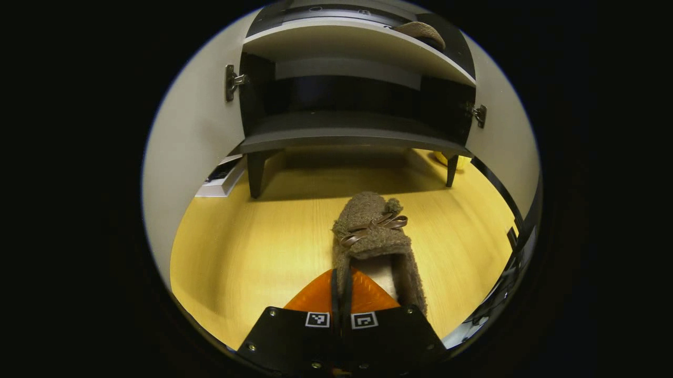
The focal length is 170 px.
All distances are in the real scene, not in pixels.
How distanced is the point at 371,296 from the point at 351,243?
63mm

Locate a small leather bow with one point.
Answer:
[398, 222]

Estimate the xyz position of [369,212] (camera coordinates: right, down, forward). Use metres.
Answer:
(0.040, 0.029, 0.186)

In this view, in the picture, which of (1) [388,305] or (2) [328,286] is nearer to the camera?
(1) [388,305]

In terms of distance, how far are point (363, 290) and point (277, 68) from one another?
0.539 meters

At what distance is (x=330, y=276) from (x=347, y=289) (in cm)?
2.8

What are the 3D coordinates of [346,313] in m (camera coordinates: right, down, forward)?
(0.007, 0.079, 0.071)

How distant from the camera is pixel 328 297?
0.299 feet

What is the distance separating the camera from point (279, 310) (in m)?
0.067

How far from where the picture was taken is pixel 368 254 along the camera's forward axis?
0.139m

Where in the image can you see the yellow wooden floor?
(247, 247)

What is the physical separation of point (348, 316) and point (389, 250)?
88mm

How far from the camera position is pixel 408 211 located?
314mm

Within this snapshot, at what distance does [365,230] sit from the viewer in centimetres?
15.5

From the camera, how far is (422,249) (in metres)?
0.240

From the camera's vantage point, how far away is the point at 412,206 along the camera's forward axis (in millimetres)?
326

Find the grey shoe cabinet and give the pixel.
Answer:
(347, 134)

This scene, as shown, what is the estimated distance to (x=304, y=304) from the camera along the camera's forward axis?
82 mm
